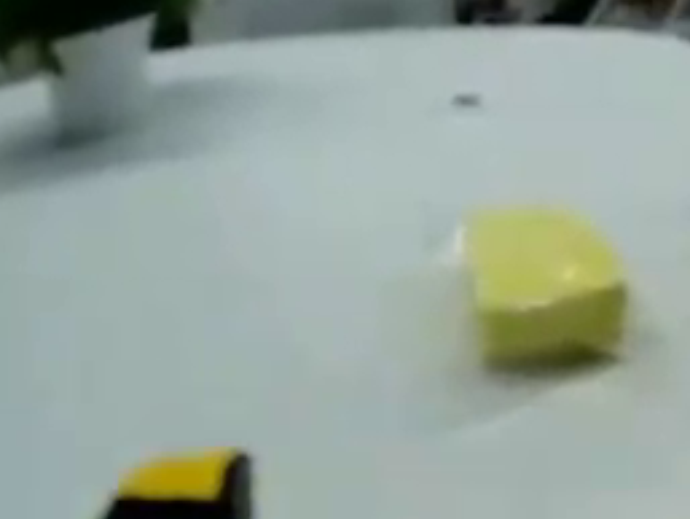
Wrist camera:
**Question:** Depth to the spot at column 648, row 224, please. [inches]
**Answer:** 14.1

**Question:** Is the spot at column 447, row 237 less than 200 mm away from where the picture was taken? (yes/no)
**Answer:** no

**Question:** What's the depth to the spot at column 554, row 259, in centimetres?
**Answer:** 26.4

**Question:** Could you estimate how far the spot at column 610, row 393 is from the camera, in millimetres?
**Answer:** 235

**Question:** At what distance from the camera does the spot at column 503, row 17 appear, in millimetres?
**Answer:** 2645

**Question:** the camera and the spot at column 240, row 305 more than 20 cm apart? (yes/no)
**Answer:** yes

